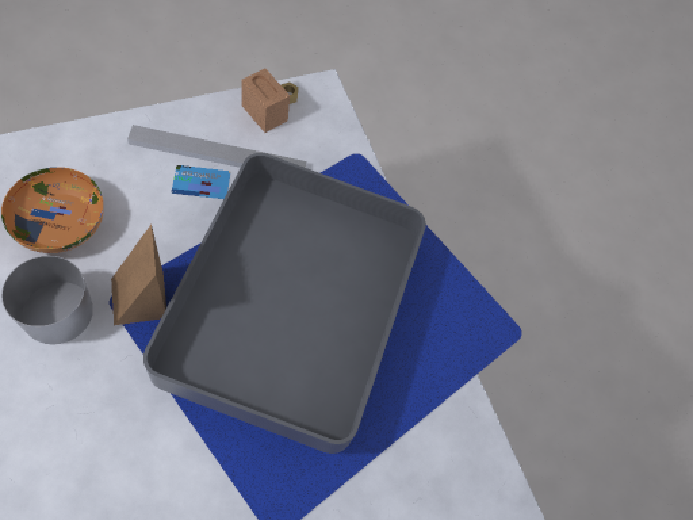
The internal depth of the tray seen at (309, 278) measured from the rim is 5.5 cm.
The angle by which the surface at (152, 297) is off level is 90 deg.
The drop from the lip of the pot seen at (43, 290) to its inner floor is 7.3 cm.
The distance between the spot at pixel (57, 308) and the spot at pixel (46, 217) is 14.6 cm.
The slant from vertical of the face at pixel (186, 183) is 90 deg.
